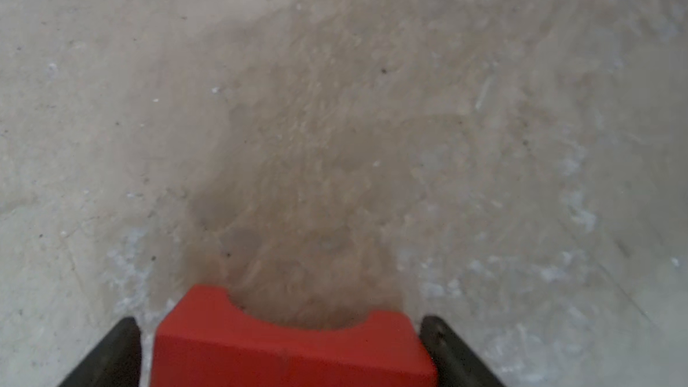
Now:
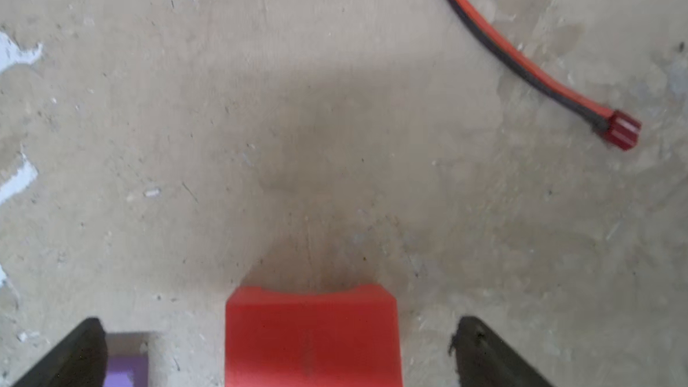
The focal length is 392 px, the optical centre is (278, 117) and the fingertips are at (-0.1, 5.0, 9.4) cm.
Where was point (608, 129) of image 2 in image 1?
out of view
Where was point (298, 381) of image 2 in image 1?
out of view
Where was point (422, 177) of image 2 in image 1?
[203, 116]
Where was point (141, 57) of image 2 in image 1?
out of view
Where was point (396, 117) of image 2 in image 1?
[148, 44]
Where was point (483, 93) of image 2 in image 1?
out of view
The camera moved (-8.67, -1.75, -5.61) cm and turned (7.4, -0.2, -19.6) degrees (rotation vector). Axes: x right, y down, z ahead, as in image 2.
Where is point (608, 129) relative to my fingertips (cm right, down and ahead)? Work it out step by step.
Same point in image 1: out of view, so can't triangulate
Depth ≈ 16.6 cm
Right of the camera = (x - centre x) · depth / focal length = (608 - 278) · 16.6 / 392 = 14.0 cm
Down from the camera = (y - centre y) · depth / focal length = (129 - 117) · 16.6 / 392 = 0.5 cm
Offset = (right, down, depth) - fingertips = (14.0, 0.5, 16.6) - (-0.1, 5.0, 9.4) = (14.1, -4.5, 7.2) cm
Between the fingers? no
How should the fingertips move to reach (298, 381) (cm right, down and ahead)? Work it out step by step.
Same point in image 1: out of view, so can't triangulate
Depth ≈ 13.3 cm
Right of the camera ≈ 0.7 cm
Down from the camera ≈ 8.4 cm
Offset = (right, down, depth) - fingertips = (0.7, 8.4, 13.3) - (-0.1, 5.0, 9.4) = (0.8, 3.4, 3.9) cm
Between the fingers? no
